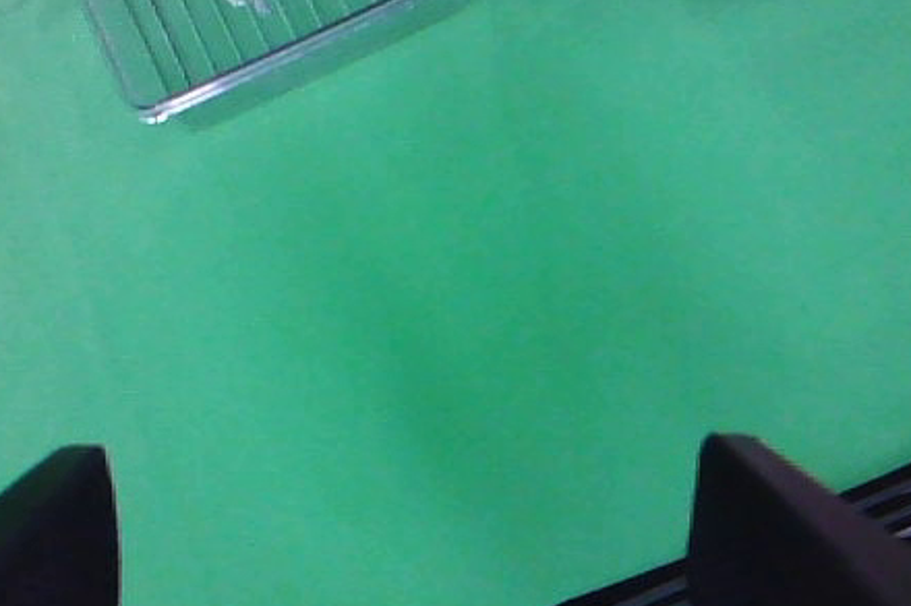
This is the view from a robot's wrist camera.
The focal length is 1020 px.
> What is the projected distance from the fingertips to the green cloth @ (363, 313) along the approach direction, in cm? Answer in JSON.
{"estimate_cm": 23.8}
